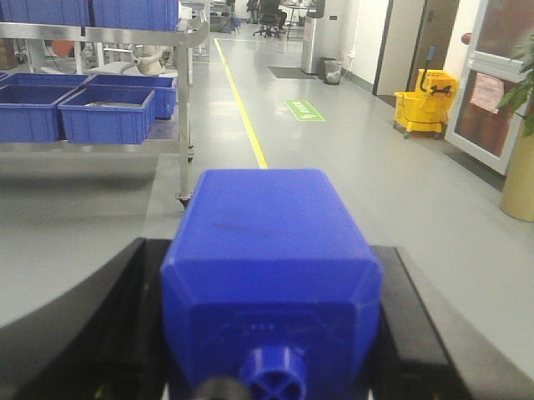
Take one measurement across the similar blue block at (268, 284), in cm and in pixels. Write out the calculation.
Real size ≈ 4.2 cm
Opposite edges: (162, 284), (381, 284)
Size in the image = 381 - 162 = 219 px
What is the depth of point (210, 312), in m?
0.074
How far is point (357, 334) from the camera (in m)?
0.078
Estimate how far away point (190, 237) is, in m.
0.088
